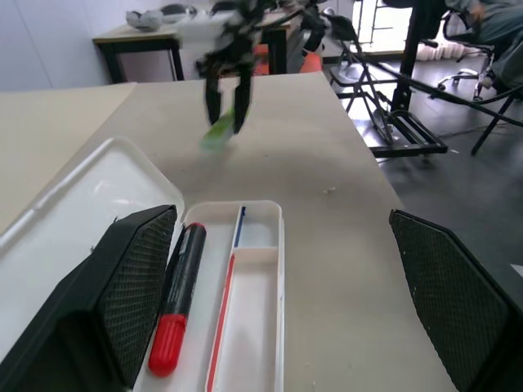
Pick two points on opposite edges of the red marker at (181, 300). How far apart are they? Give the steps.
Physical span ≈ 1.6 cm
Edges: (167, 297), (190, 303)
Span in pixels = √((190 − 167)² + (303 − 297)²) = 24 px
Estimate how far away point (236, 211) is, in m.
0.30
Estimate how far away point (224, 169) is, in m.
0.38
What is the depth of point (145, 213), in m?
0.09
